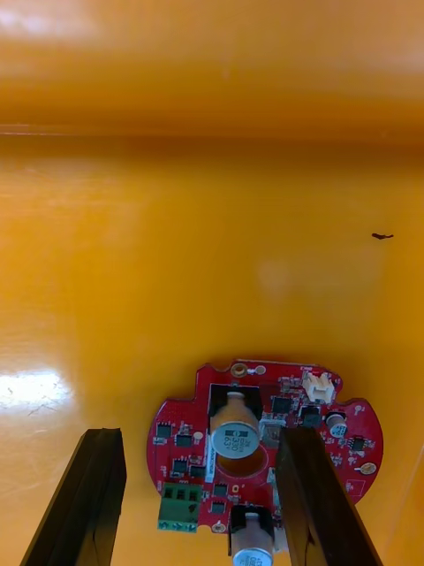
Question: Need depth of the point at (270,511) from the camera.
(A) 10.3 centimetres (B) 14.4 centimetres (C) 20.2 centimetres (D) 28.3 centimetres
Answer: (B) 14.4 centimetres

Question: Which is nearest the camera out of the point at (360,338) and the point at (248,47)?
(A) the point at (360,338) (B) the point at (248,47)
Answer: (B) the point at (248,47)

Question: Please determine how far apart the point at (360,338) and the point at (270,511) are.
(A) 8.3 centimetres (B) 4.7 centimetres
Answer: (A) 8.3 centimetres

Question: Report the point-to-point distance between the point at (105,196) and the point at (248,47).
(A) 8.5 centimetres (B) 5.6 centimetres
Answer: (B) 5.6 centimetres

